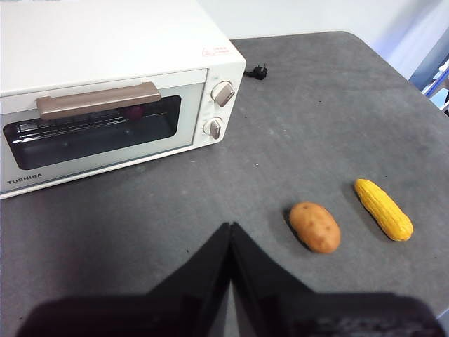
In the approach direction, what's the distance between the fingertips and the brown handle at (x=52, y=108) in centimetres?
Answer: about 24.0 cm
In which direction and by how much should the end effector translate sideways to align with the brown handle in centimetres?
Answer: left 19.2 cm
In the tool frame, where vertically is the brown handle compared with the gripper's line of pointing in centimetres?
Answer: up 1.1 cm
